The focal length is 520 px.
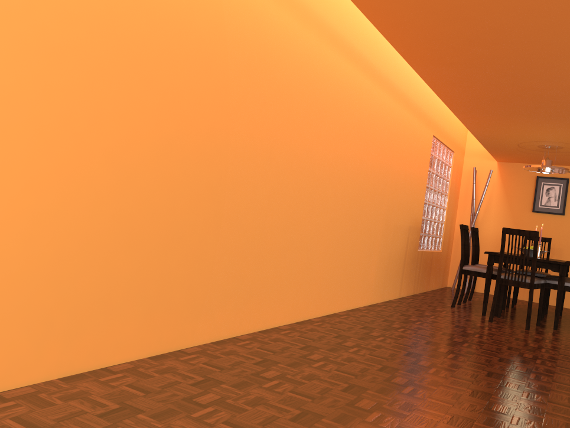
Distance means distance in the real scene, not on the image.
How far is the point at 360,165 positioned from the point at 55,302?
261cm

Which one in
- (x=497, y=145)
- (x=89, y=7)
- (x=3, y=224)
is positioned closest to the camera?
(x=3, y=224)

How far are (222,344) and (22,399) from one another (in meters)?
1.06

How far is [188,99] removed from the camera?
221 centimetres

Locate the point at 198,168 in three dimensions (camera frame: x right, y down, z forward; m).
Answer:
(-0.38, -0.20, 2.32)

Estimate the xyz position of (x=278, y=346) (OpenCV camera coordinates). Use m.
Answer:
(-0.03, 0.67, 2.63)

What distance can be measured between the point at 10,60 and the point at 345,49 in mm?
2361

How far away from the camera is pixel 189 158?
226cm

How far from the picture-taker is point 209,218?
243cm

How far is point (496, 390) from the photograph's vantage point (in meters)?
2.36

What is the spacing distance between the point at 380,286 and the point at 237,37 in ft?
9.30

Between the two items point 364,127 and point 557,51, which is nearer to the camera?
point 557,51

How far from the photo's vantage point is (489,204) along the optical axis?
681 cm

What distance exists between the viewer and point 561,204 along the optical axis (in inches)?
251

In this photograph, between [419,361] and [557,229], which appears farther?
[557,229]

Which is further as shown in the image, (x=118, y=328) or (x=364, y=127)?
(x=364, y=127)

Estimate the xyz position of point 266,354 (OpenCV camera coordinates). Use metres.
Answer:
(-0.09, 0.66, 2.45)

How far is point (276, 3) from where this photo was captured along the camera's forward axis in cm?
271

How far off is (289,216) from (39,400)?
175 centimetres

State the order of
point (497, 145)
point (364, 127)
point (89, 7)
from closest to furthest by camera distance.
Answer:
point (89, 7) → point (364, 127) → point (497, 145)

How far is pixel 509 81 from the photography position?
3.39m

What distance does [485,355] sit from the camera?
3.06m

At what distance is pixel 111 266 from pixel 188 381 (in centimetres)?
51
